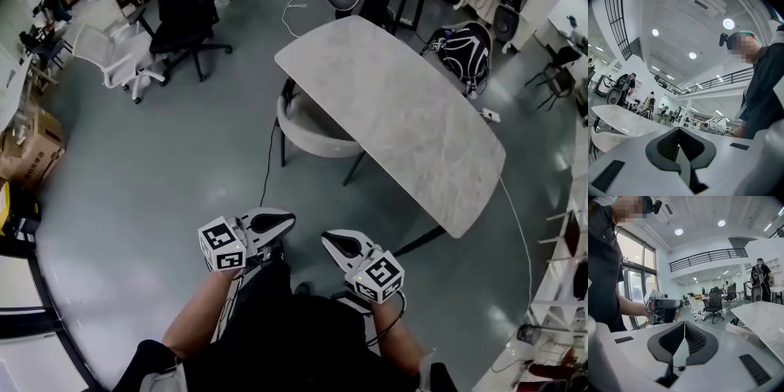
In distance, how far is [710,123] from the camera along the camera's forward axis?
229 mm

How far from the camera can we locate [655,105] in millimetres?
3887

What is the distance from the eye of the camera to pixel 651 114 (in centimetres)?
137.2

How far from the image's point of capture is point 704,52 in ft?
11.471

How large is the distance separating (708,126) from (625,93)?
180.1 cm

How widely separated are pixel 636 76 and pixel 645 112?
3.939 feet

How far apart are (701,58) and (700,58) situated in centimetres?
9.4

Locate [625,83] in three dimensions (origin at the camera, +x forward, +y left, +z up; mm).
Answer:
(906, 1400, 359)

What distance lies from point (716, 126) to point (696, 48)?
4.907 metres

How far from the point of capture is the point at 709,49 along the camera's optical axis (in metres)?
3.151

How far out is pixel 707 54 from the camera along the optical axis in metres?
3.536

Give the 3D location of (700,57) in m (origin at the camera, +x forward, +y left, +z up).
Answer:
(3.974, -1.191, 3.128)

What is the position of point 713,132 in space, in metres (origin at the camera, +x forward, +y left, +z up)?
(0.192, -0.108, -0.131)

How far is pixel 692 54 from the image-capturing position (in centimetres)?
332.8

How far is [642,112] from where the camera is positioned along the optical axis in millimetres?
1312

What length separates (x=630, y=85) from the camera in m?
1.086
